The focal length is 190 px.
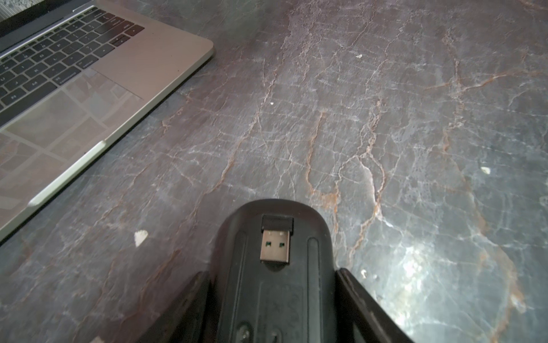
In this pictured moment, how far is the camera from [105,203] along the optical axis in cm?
12.8

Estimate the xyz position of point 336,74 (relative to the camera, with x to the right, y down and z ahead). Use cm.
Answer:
(5.6, -7.8, 16.9)

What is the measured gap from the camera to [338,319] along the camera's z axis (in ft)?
0.279

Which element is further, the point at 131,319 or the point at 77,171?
the point at 77,171

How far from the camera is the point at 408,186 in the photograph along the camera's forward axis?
11.9 centimetres

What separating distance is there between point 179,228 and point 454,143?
0.187 metres

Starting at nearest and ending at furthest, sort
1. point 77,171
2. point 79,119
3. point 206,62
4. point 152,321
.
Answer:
1. point 152,321
2. point 77,171
3. point 79,119
4. point 206,62

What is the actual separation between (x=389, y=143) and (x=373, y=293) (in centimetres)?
8.9

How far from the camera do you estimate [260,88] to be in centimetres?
16.8

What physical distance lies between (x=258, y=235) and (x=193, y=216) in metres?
0.054

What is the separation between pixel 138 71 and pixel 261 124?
128 millimetres

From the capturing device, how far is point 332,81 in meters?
0.165

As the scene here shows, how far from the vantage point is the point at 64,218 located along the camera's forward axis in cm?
12.5

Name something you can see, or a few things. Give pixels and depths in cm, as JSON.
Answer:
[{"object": "wireless mouse receiver", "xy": [274, 243], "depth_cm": 8.5}]

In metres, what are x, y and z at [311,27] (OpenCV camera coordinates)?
(0.042, -0.142, 0.205)

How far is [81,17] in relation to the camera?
0.761ft

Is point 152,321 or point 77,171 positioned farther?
point 77,171

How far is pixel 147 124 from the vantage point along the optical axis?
0.158m
